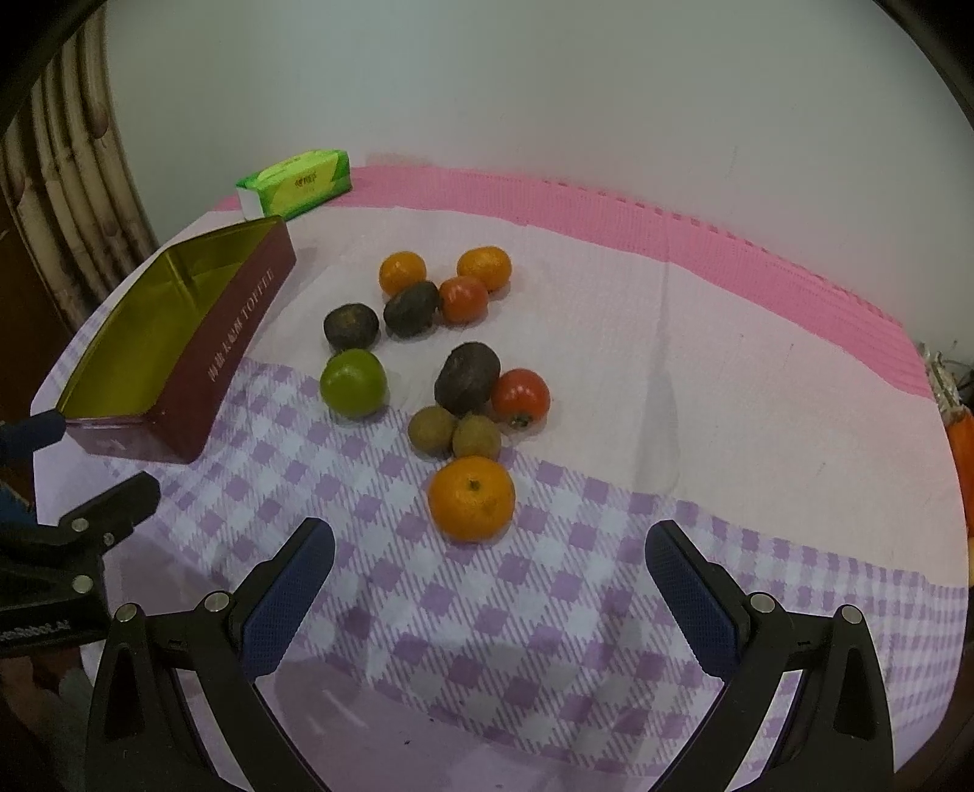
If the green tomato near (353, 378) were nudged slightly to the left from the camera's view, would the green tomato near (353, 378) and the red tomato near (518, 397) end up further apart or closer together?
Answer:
further apart
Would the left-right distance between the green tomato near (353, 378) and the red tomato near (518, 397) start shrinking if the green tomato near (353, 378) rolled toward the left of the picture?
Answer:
no
